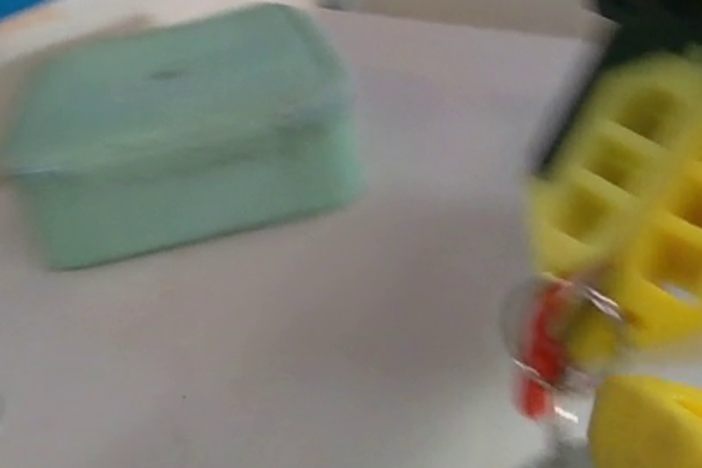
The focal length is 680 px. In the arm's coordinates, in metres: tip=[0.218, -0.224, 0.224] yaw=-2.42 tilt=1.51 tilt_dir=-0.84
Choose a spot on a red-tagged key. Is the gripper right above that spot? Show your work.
Red-tagged key: pixel (544, 355)
Spot straight below the gripper: below the picture
Gap right in the picture ≈ 0.047 m
Gap up in the picture ≈ 0.037 m
Picture right, in the arm's axes = (cos(yaw), sin(yaw)) = (cos(-2.42), sin(-2.42)) = (-0.751, -0.661)
Picture up, in the arm's axes = (-sin(yaw), cos(yaw)) = (0.661, -0.751)
Move = gap right × picture right + gap up × picture up = 0.047 × (-0.751, -0.661) + 0.037 × (0.661, -0.751) = (-0.011, -0.059) m
Target = tip + move = (0.218, -0.224) + (-0.011, -0.059) = (0.207, -0.283) m
Distance to move = √((-0.011)² + (-0.059)²) = 0.060 m
Lined up (within 0.02 m)? 0.060 ≥ 0.02, so no
